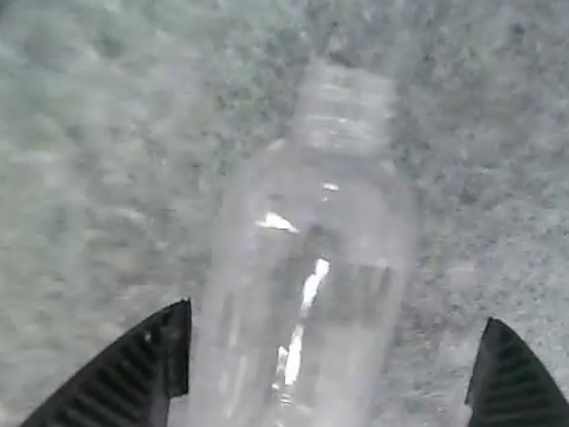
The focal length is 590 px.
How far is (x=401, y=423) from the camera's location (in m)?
0.167

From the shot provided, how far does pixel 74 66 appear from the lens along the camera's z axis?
0.423ft

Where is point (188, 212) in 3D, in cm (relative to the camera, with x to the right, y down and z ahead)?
(-2.3, 0.0, 14.2)

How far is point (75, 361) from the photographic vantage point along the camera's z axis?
153 mm

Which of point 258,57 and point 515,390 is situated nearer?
point 515,390

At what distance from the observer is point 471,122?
14.1 cm

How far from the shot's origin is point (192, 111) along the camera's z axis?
0.442 feet

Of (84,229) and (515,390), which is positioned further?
(84,229)

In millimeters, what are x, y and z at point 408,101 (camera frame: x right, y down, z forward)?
(28, -26, 138)

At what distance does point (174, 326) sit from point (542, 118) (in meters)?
0.097

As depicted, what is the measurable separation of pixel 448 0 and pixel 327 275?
2.62 inches

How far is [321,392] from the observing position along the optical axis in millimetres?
153

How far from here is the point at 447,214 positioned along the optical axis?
0.148m

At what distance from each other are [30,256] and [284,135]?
0.068 m

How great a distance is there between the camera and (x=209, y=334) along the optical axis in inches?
5.72

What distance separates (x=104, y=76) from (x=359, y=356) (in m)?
0.094

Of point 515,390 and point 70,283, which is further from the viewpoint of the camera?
point 70,283

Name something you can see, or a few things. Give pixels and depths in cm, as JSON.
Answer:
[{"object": "uncapped bottle", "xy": [313, 202], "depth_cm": 13.9}]
